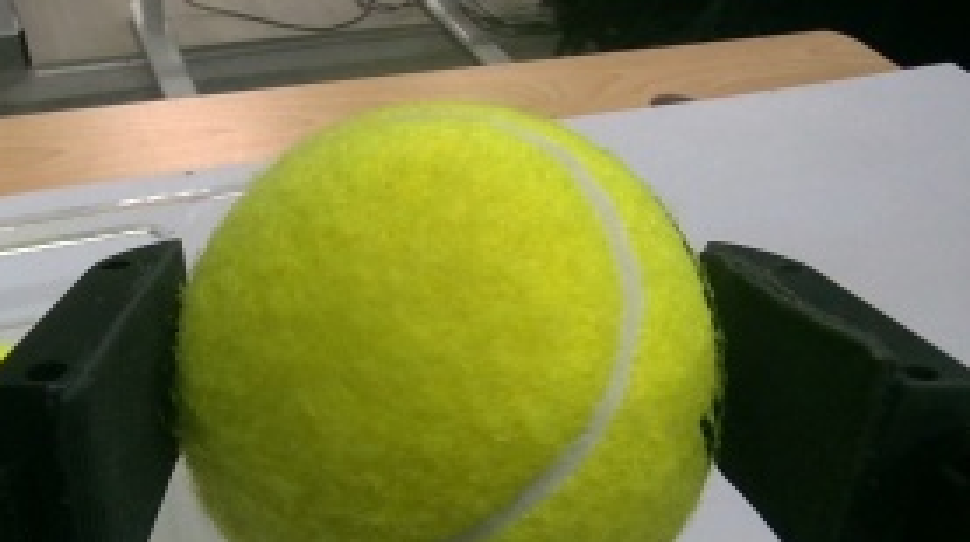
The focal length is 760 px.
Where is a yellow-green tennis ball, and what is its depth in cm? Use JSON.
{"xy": [446, 386], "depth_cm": 7.8}
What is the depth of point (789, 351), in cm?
8.9
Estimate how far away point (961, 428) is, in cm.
7.5
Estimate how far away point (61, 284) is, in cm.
31.1
